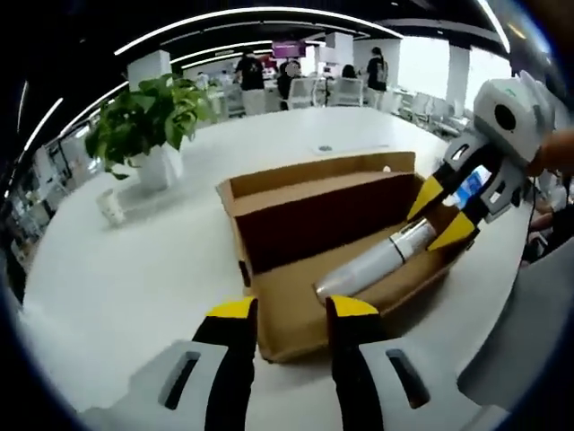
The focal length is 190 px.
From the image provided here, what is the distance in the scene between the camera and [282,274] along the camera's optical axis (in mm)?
248

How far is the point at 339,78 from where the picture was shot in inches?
99.99

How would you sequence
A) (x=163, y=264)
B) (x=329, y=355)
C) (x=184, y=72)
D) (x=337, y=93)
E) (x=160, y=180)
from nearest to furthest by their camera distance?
(x=329, y=355) < (x=163, y=264) < (x=160, y=180) < (x=337, y=93) < (x=184, y=72)

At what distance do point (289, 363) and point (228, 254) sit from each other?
7.13 inches

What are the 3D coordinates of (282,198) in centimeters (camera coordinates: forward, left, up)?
(22.7, 1.2, 1.9)

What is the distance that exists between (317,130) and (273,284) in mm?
601

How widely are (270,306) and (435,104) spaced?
4.291m

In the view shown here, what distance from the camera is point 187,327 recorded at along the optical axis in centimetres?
19.0

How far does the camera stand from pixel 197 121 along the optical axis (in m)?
0.439

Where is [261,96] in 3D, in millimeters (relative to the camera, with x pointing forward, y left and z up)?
(2367, 463, 1720)

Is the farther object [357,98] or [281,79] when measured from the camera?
[357,98]

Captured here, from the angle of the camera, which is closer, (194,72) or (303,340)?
(303,340)

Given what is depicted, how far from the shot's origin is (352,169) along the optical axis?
40.2cm

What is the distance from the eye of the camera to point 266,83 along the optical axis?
261.0 centimetres

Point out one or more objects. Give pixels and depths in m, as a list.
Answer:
- white table (134, 269): 0.249 m
- potted plant (149, 125): 0.295 m

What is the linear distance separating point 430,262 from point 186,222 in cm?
43.7

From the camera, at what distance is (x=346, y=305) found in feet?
0.306

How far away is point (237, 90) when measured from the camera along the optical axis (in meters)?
2.362
